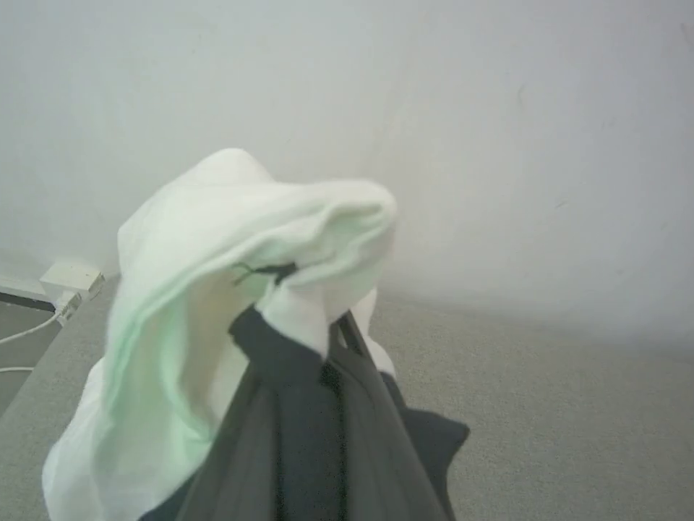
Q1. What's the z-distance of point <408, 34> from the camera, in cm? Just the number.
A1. 31.9

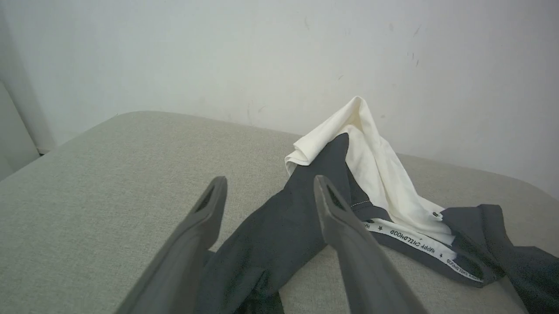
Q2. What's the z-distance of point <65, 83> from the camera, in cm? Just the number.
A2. 62.3

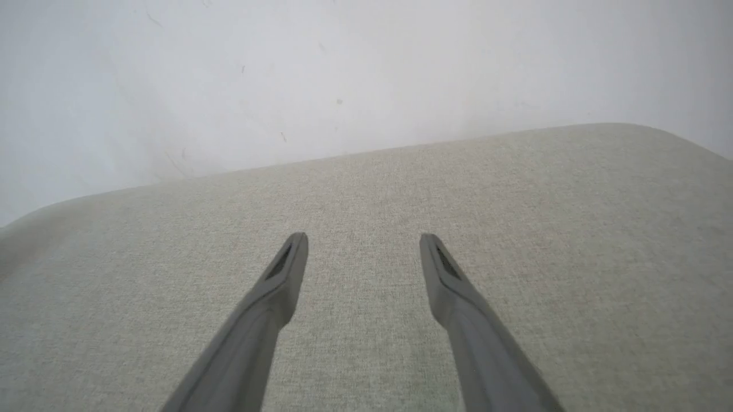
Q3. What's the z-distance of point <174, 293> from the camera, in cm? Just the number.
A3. 21.1

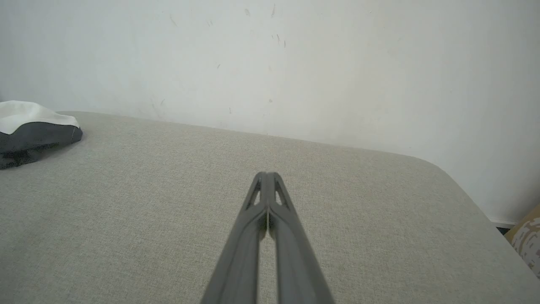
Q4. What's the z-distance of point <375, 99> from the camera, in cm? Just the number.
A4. 53.9

